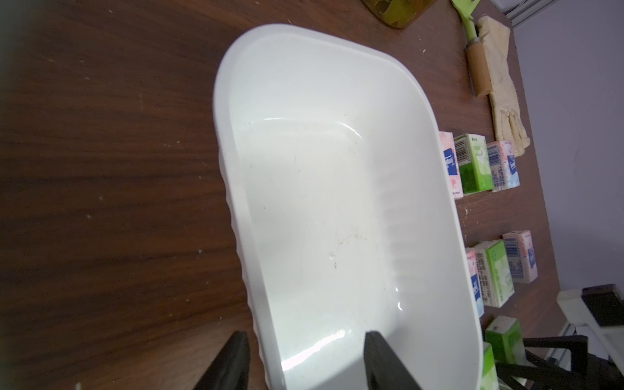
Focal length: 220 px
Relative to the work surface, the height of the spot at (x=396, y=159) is 3 centimetres.
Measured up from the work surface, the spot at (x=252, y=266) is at 6 centimetres.
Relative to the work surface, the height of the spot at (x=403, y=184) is 3 centimetres.
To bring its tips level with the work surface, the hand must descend 7 centimetres.
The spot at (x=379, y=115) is 3 centimetres above the work surface.
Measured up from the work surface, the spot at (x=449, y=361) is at 5 centimetres.
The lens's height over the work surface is 15 centimetres.
